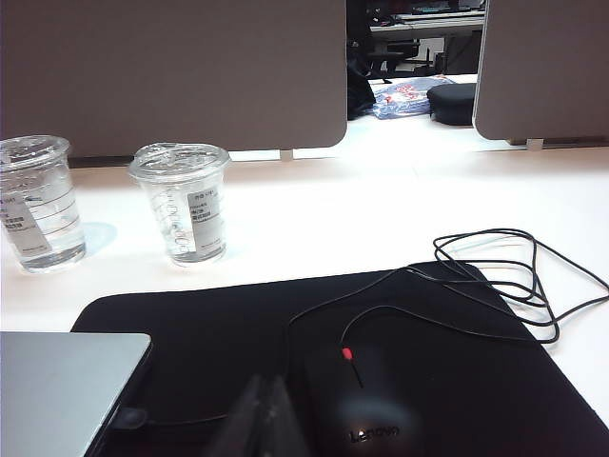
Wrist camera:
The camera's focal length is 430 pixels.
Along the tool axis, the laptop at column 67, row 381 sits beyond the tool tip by 4.8 inches.
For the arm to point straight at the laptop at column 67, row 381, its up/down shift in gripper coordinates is 5.8 inches down.
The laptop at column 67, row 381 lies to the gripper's left.
